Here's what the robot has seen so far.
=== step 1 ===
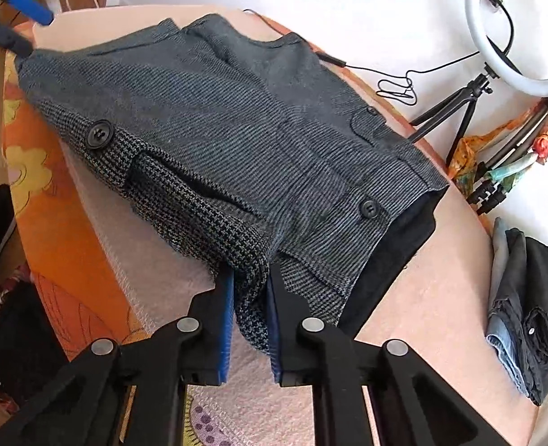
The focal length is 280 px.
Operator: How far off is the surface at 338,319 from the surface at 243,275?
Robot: 8.5 cm.
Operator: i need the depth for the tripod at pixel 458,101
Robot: 38.5 cm.
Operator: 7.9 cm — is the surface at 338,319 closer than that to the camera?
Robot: No.
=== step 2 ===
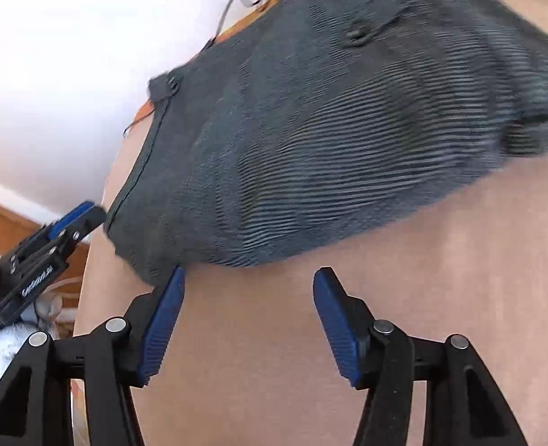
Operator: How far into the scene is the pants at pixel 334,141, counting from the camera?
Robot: 11.1 cm.
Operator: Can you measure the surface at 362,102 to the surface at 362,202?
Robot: 4.5 cm.
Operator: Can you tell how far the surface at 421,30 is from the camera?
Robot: 9.3 cm.
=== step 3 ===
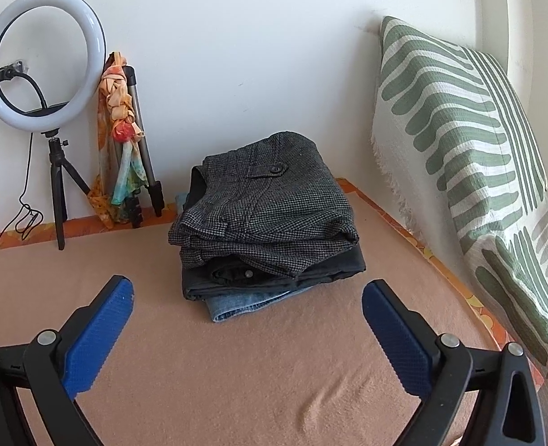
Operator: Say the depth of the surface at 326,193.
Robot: 33.9 cm.
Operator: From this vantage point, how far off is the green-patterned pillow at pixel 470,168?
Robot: 40.2 cm.
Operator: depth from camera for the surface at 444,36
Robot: 55.2 cm.
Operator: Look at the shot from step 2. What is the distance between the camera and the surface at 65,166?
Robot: 76.9 cm.
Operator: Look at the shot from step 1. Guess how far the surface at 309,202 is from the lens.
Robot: 22.1 cm.
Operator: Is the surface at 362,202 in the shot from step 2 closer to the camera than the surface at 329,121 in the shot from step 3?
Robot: Yes.
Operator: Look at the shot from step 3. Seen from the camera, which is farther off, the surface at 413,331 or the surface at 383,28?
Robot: The surface at 383,28.
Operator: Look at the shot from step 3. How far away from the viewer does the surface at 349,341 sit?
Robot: 31.1 cm.
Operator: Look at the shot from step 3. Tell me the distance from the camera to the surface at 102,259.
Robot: 40.8 cm.
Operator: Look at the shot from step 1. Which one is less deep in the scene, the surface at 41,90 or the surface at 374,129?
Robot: The surface at 41,90.
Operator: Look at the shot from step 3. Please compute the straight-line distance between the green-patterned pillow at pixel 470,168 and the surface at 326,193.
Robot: 30.3 cm.
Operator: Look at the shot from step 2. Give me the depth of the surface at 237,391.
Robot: 12.7 cm.
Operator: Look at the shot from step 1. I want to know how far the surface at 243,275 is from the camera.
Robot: 11.2 cm.
